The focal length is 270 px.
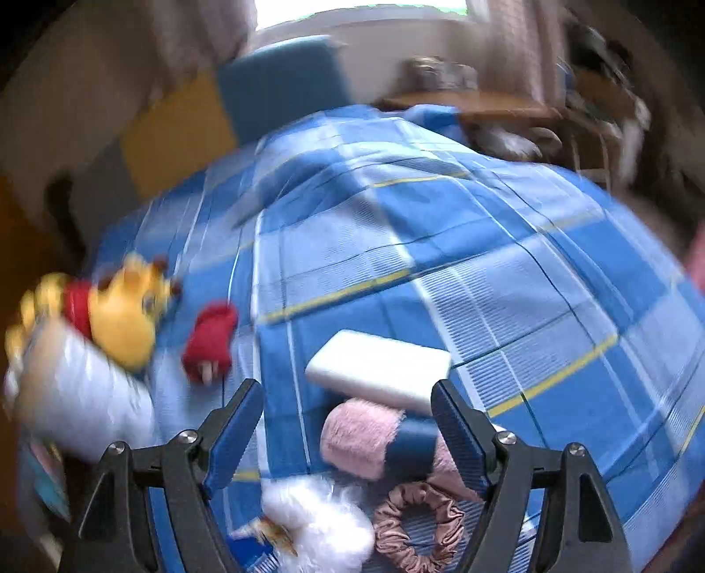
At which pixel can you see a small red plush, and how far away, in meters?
(209, 344), 0.239 meters

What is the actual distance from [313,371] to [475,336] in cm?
13.5

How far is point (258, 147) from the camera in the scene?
58.5 centimetres

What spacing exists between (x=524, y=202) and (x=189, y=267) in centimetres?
51.8

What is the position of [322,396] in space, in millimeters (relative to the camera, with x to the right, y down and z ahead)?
(-20, 72, 212)

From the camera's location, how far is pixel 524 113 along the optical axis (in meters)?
0.536

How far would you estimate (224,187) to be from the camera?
0.534 m

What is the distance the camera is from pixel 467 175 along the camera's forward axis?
35.1 cm

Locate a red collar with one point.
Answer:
(78,307)

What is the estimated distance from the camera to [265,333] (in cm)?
26.6

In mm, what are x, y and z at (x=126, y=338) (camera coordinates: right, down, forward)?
(-249, 35, 230)

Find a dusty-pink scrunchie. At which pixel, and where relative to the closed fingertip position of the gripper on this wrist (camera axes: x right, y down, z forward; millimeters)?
(419, 525), offset (46, 106, 1)

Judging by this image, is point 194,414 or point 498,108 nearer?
point 194,414

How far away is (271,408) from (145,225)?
0.603 meters

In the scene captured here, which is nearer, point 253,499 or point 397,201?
point 253,499

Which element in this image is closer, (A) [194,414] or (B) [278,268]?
(A) [194,414]

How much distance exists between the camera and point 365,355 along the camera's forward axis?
19.6 cm

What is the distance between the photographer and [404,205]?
325mm

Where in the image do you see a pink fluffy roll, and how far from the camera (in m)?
(359, 434), 0.151 m

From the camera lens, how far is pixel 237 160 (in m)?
0.596

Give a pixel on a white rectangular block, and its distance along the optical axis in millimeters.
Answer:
(379, 368), 180 millimeters

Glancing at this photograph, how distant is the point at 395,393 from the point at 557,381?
137mm
